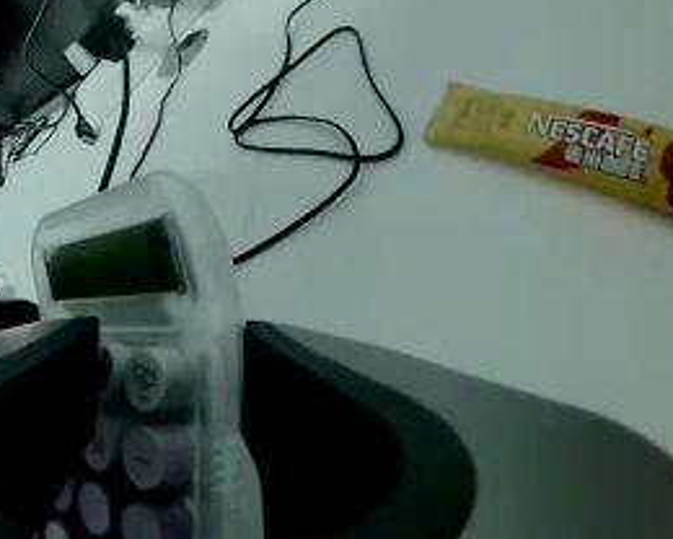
(1) how far away is the point at (x=169, y=413) from the camera in this shot
A: 10 cm
B: 6 cm
Solution: A
(2) What's the range from the camera to the point at (x=425, y=32)?
A: 55 cm
B: 18 cm
C: 32 cm
Solution: B
(3) What's the camera's distance to the point at (x=218, y=86)?
A: 25 cm
B: 12 cm
C: 6 cm
Solution: A
(4) Compared with the point at (x=262, y=185), is the point at (x=9, y=1) closer to the camera?
A: Yes
B: No
Solution: B
